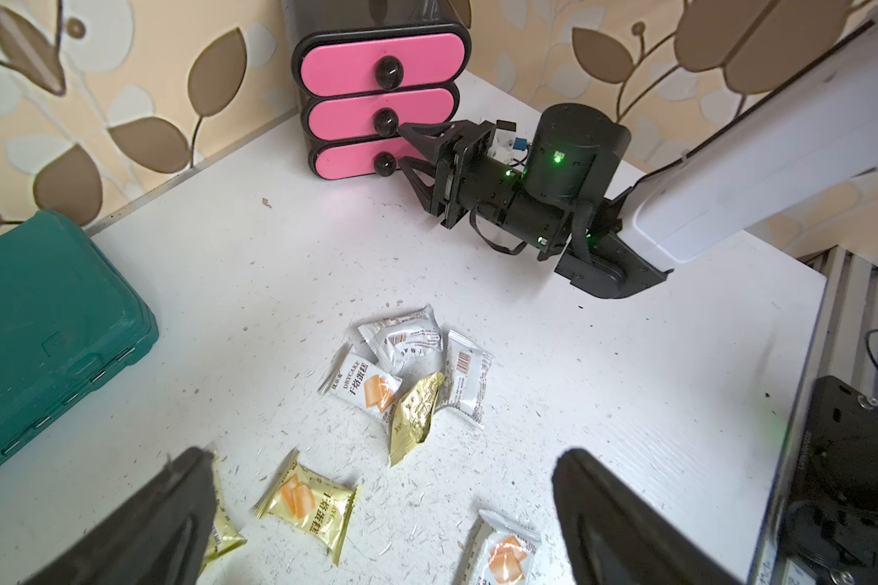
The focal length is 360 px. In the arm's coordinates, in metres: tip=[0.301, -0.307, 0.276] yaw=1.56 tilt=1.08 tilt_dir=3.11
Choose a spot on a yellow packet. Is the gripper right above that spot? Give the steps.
Yellow packet: at (305, 499)
Going straight down, the gripper lands at: (371, 508)
Offset right in the picture ≈ -0.055 m
Offset up in the picture ≈ 0.005 m
Picture right, in the arm's axes = (cos(yaw), sin(yaw)) = (cos(1.56), sin(1.56)) = (0.011, 1.000)
Picture up, in the arm's axes = (-sin(yaw), cos(yaw)) = (-1.000, 0.011)
Move = offset right · picture right + offset up · picture up = -0.055 · (0.011, 1.000) + 0.005 · (-1.000, 0.011) = (-0.006, -0.055) m
Goal = tip + move = (0.301, -0.307) + (-0.006, -0.055) = (0.295, -0.362) m
Distance to move = √((-0.006)² + (-0.055)²) = 0.055 m
Lined up (within 0.02 m)? 0.055 ≥ 0.02, so no
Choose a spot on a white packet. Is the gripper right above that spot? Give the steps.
White packet: at (504, 546)
Going straight down, the gripper lands at: (371, 508)
Offset right in the picture ≈ 0.113 m
Offset up in the picture ≈ -0.026 m
Picture right, in the arm's axes = (cos(yaw), sin(yaw)) = (cos(1.56), sin(1.56)) = (0.011, 1.000)
Picture up, in the arm's axes = (-sin(yaw), cos(yaw)) = (-1.000, 0.011)
Move = offset right · picture right + offset up · picture up = 0.113 · (0.011, 1.000) + (-0.026) · (-1.000, 0.011) = (0.027, 0.113) m
Goal = tip + move = (0.301, -0.307) + (0.027, 0.113) = (0.328, -0.194) m
Distance to move = √(0.027² + 0.113²) = 0.116 m
Lined up (within 0.02 m)? 0.116 ≥ 0.02, so no
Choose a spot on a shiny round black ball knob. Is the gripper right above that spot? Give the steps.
Shiny round black ball knob: at (390, 68)
Going straight down, the gripper lands at: (371, 508)
Offset right in the picture ≈ 0.009 m
Offset up in the picture ≈ 0.363 m
Picture right, in the arm's axes = (cos(yaw), sin(yaw)) = (cos(1.56), sin(1.56)) = (0.011, 1.000)
Picture up, in the arm's axes = (-sin(yaw), cos(yaw)) = (-1.000, 0.011)
Move = offset right · picture right + offset up · picture up = 0.009 · (0.011, 1.000) + 0.363 · (-1.000, 0.011) = (-0.363, 0.013) m
Goal = tip + move = (0.301, -0.307) + (-0.363, 0.013) = (-0.062, -0.294) m
Distance to move = √((-0.363)² + 0.013²) = 0.363 m
Lined up (within 0.02 m)? 0.363 ≥ 0.02, so no
